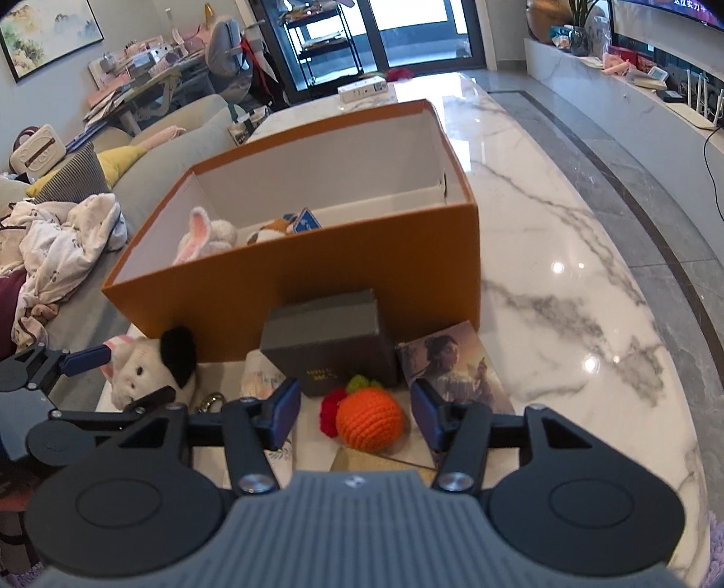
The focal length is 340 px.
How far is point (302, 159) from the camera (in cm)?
35.8
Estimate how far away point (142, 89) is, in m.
1.33
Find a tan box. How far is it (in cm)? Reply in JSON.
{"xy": [380, 176], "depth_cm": 37.2}
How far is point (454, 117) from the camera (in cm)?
52.5
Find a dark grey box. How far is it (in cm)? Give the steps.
Position in the image: (322, 342)
Endpoints: (267, 358), (388, 337)
Size in the image = sqrt((388 - 267)**2 + (358 - 337)**2) = 123 px
Actual size ~ 7.4 cm
Distance from the camera = focal length * actual size / size in the image = 340 * 7.4 / 123 = 20.5 cm
